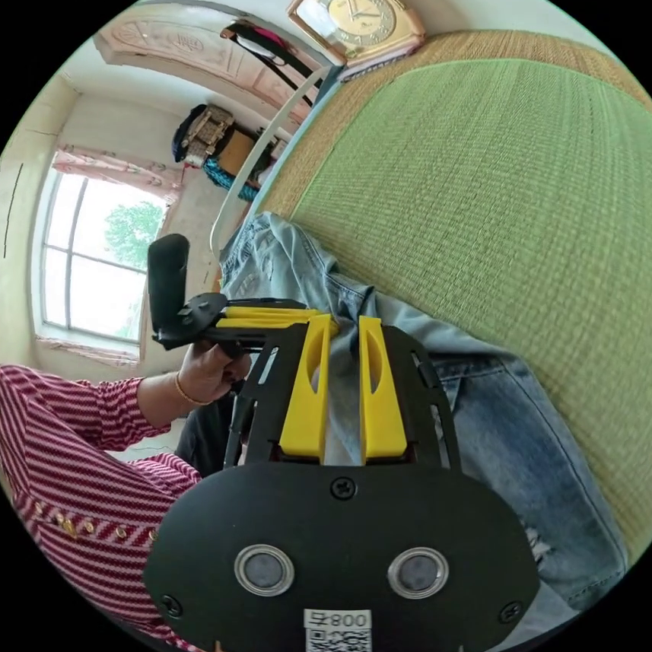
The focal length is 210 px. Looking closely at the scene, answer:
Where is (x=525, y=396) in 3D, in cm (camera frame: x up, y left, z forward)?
(-5.8, -15.7, 11.8)

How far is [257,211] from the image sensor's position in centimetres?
69.4

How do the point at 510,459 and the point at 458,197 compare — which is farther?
the point at 458,197

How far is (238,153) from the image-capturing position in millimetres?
1790

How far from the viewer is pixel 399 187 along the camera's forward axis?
0.269m

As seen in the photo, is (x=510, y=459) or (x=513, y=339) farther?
(x=513, y=339)

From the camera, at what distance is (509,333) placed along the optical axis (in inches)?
5.94

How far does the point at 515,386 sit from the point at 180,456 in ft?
2.300

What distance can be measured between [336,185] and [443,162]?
228 mm

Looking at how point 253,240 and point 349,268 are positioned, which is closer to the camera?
point 349,268

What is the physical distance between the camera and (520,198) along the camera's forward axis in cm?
14.4

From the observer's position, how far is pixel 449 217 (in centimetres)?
20.8

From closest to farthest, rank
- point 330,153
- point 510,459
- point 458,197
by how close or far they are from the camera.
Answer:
point 510,459 → point 458,197 → point 330,153

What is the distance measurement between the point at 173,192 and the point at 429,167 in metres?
3.358

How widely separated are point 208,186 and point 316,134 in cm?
281.4

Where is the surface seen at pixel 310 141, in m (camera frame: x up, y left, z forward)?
(0.612, 0.068, 0.556)

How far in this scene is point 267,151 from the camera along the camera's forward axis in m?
1.801

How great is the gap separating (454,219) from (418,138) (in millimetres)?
196

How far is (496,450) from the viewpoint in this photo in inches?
4.72

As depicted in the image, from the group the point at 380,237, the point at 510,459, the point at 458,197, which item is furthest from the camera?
the point at 380,237

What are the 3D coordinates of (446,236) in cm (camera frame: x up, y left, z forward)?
(10.4, -13.7, 21.0)

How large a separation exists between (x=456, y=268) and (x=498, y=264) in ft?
0.151

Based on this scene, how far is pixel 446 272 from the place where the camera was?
0.675 feet
